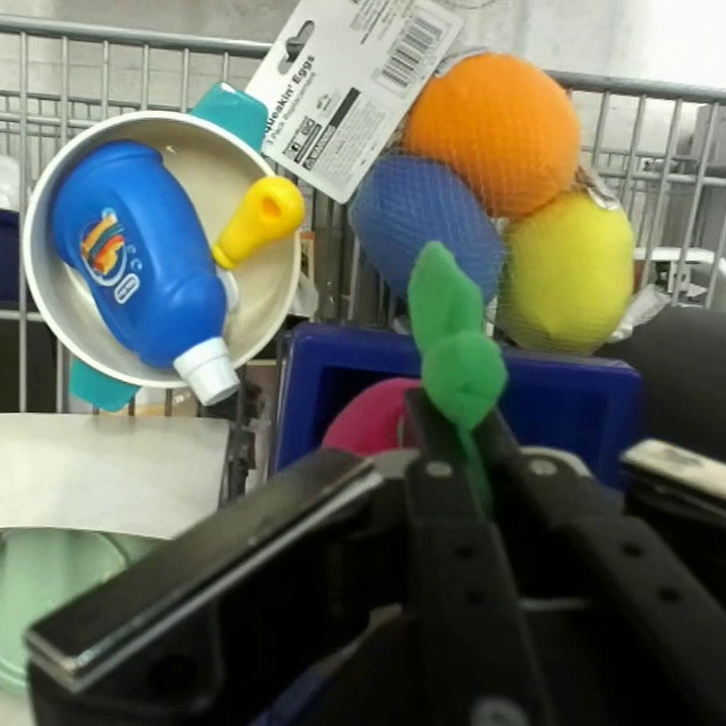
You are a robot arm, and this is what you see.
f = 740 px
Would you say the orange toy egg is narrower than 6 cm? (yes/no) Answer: no
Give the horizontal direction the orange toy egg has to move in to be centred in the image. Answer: left
